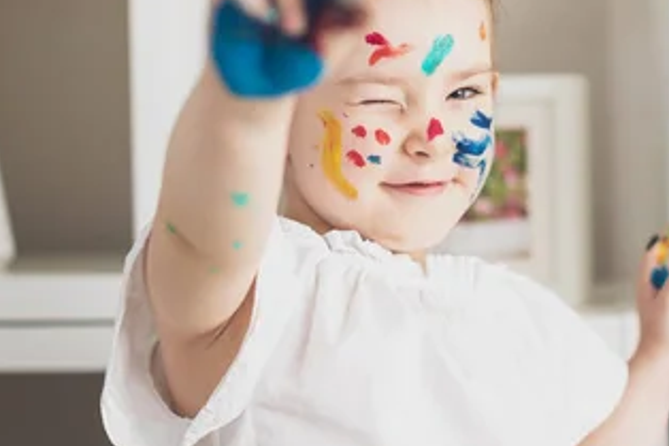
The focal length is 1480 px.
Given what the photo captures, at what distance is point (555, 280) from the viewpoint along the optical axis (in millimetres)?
1459

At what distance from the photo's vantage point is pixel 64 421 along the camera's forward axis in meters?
1.80

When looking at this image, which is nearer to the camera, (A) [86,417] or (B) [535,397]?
(B) [535,397]

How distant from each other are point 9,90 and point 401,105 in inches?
37.3

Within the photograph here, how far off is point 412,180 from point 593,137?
0.79 m

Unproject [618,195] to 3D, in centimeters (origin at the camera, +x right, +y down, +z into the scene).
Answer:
(33, -3, 171)

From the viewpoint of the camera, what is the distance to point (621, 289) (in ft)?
5.19

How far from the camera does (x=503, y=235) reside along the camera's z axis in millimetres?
1451

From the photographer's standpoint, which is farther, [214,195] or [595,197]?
[595,197]

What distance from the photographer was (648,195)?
1.70m

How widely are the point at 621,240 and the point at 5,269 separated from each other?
69cm

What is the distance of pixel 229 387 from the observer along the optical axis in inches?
33.9

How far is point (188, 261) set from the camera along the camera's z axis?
0.78 m

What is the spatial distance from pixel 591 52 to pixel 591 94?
50 millimetres

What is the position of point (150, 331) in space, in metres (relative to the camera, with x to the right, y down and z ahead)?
(-0.11, 0.07, 0.90)

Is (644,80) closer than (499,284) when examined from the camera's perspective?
No

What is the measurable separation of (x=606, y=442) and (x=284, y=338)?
34 cm

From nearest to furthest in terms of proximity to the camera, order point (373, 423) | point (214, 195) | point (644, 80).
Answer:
point (214, 195)
point (373, 423)
point (644, 80)

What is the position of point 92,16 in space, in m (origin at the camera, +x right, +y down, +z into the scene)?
(-0.29, -0.25, 1.77)

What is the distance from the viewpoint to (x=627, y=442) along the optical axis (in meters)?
1.15

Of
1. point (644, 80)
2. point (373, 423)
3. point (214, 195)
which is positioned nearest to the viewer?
point (214, 195)

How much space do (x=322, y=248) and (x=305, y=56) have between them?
0.38m

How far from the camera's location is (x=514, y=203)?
1.45m
